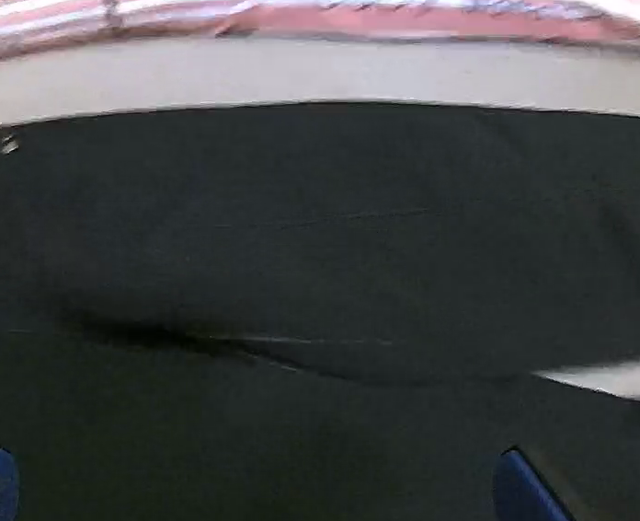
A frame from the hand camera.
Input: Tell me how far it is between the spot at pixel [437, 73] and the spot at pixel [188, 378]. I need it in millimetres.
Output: 284
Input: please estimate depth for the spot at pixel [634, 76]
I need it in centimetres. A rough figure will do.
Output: 38
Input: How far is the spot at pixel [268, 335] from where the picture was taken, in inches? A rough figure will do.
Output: 10
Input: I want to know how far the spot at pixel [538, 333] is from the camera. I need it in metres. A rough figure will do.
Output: 0.25
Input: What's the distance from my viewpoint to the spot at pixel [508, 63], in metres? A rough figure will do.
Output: 0.40
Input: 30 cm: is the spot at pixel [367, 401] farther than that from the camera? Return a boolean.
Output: false
